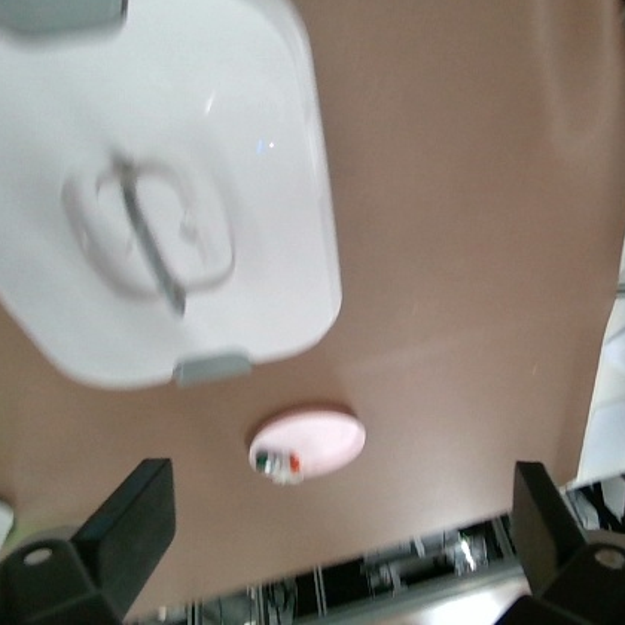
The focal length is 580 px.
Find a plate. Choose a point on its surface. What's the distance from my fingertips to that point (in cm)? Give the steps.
Where the fingertips would meet: at (343, 492), depth ≈ 16.4 cm
Plate: at (310, 438), depth ≈ 89.5 cm
Ahead = object depth - fingertip depth = 89.5 - 16.4 = 73.1 cm
Right of the fingertips ≈ -9.8 cm
Down from the fingertips ≈ 19.2 cm
Straight-line distance = sqrt(ahead^2 + right^2 + down^2) = sqrt(73.1^2 + (-9.8)^2 + 19.2^2) = 76.2 cm
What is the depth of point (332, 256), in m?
0.441
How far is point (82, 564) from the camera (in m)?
0.104
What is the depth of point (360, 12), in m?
0.461
